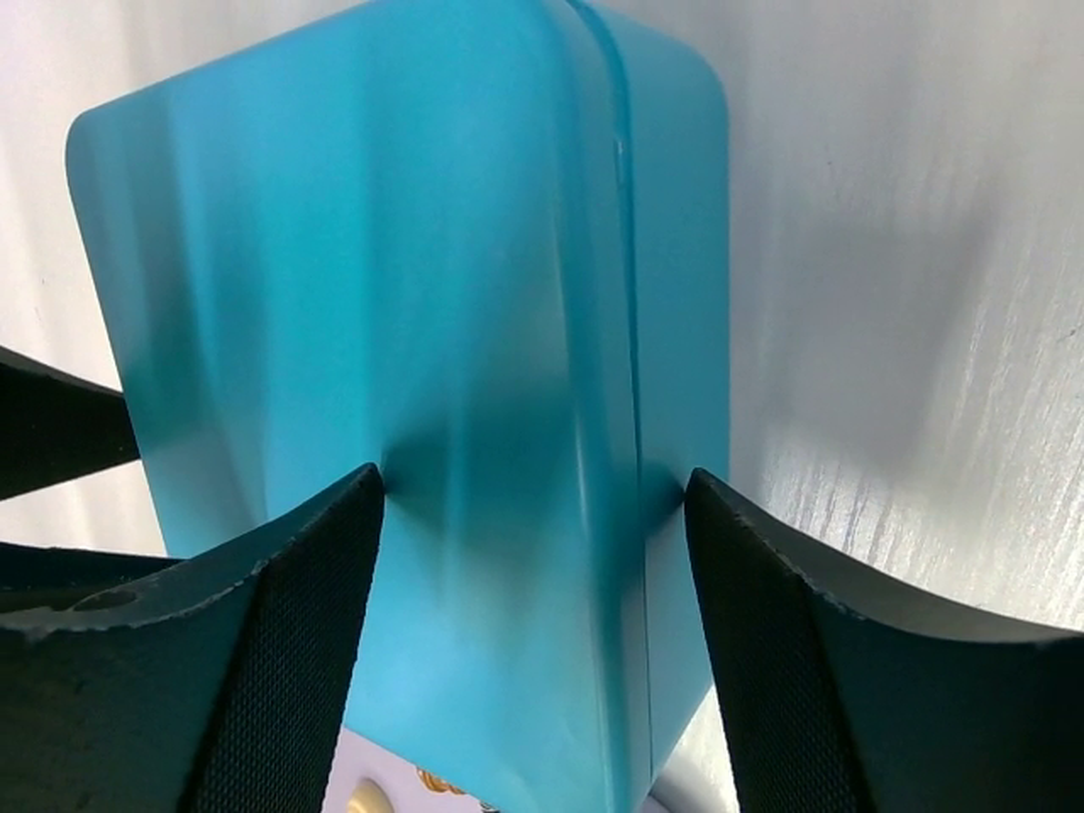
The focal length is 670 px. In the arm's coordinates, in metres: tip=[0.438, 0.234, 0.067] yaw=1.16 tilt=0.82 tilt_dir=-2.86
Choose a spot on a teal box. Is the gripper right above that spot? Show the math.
Teal box: at (412, 236)
Going straight down, the gripper lands at: (532, 485)
Gap right in the picture: about -0.011 m
Gap up in the picture: about 0.054 m
Picture right, in the arm's axes = (cos(yaw), sin(yaw)) = (cos(1.16), sin(1.16)) = (0.399, 0.917)
Picture up, in the arm's axes = (-sin(yaw), cos(yaw)) = (-0.917, 0.399)
Move = gap right * picture right + gap up * picture up = -0.011 * (0.399, 0.917) + 0.054 * (-0.917, 0.399) = (-0.054, 0.011) m
Goal = tip + move = (0.438, 0.234) + (-0.054, 0.011) = (0.384, 0.245) m
Distance to move = sqrt((-0.054)^2 + 0.011^2) = 0.055 m
Lined up (within 0.02 m)? 0.055 >= 0.02, so no
